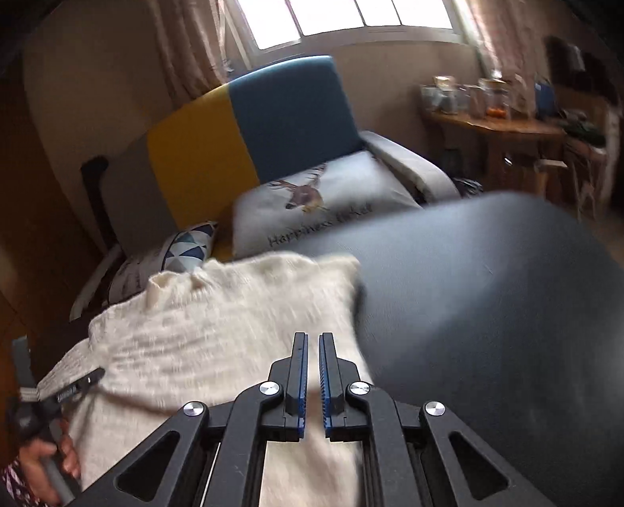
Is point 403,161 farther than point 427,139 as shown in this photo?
No

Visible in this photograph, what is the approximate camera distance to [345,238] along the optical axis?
32.6cm

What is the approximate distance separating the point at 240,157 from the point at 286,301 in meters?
0.686

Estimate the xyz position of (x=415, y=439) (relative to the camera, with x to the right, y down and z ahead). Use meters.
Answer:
(0.033, 0.056, 0.055)

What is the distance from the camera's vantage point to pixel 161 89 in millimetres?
785

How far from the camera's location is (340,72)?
0.849m

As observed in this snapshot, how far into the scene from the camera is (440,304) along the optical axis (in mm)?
206

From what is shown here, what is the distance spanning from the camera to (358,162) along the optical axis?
0.673 m

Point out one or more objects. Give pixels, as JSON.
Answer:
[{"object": "cluttered wooden side table", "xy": [506, 127]}]

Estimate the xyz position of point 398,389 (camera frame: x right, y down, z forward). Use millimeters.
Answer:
(68, 104, 161)

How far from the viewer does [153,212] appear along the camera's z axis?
83.9 centimetres

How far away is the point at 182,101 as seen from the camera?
0.796 meters

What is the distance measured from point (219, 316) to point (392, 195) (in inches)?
19.96

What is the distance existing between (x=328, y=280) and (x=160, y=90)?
47.14 inches

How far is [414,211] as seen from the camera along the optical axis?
0.332m

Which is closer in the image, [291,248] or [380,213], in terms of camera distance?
[291,248]

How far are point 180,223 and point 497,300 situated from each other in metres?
0.979

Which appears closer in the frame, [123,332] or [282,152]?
[123,332]
